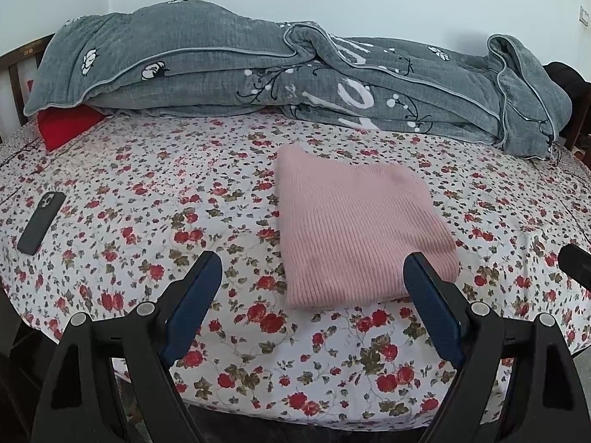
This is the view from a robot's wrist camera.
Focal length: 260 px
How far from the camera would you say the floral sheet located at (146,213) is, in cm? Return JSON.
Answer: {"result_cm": 33.6}
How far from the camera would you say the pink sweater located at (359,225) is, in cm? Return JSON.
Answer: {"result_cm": 28.4}
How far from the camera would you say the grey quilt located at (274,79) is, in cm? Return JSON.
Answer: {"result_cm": 58.9}
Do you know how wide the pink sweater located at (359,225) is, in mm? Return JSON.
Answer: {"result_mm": 193}
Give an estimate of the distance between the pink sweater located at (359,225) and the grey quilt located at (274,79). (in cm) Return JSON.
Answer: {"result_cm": 44.7}
